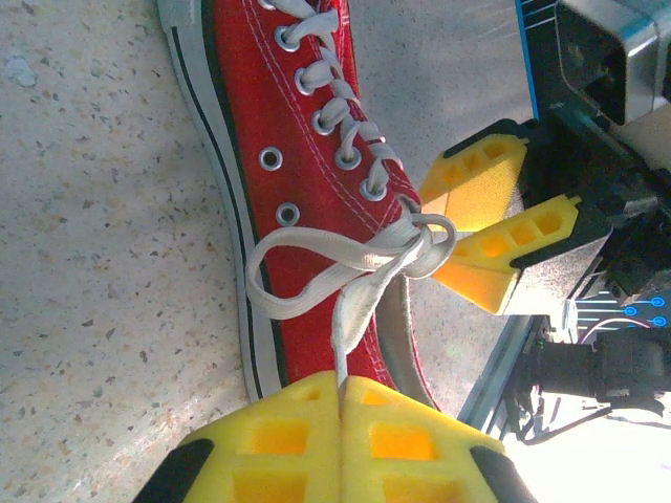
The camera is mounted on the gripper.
**What's the depth to the spot at (x=414, y=456) (cm)?**
7.2cm

**is the camera less than 9.5cm away from the loose knot at (x=419, y=243)
True or false?**
false

**How far do you reckon the spot at (x=155, y=319) is from the loose knot at (x=419, y=243) (cm)?**
9.6cm

